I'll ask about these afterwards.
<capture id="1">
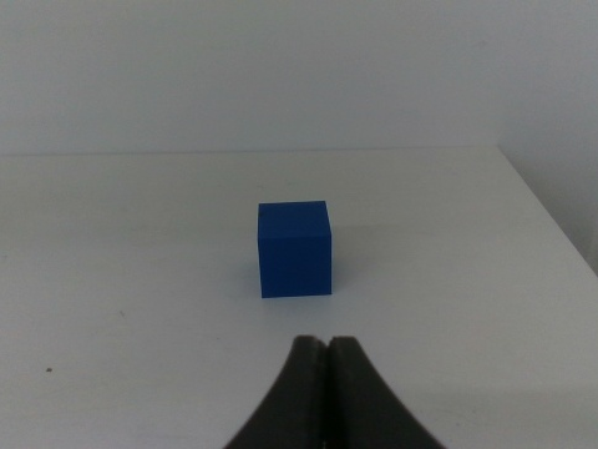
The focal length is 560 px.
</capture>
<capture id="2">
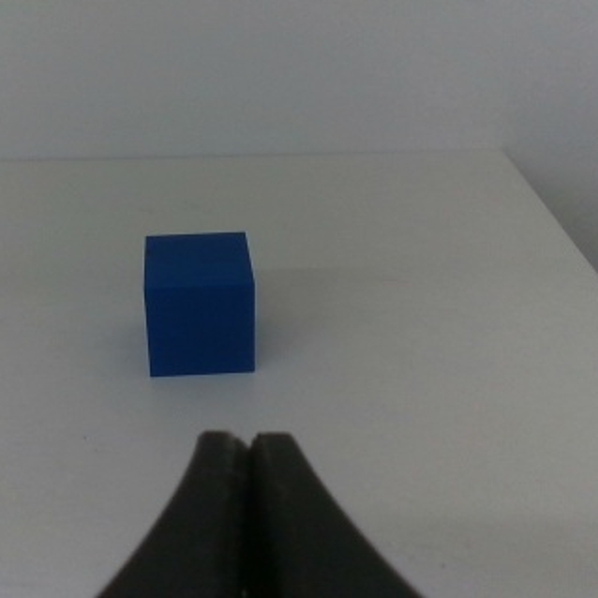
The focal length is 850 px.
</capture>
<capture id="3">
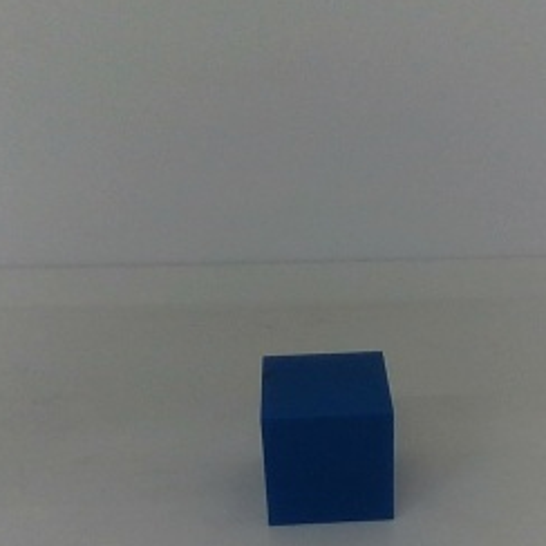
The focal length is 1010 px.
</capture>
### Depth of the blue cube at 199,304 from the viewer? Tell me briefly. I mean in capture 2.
Looks like 383 mm.

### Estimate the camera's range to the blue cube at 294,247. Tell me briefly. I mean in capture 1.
Roughly 382 mm from the viewpoint.

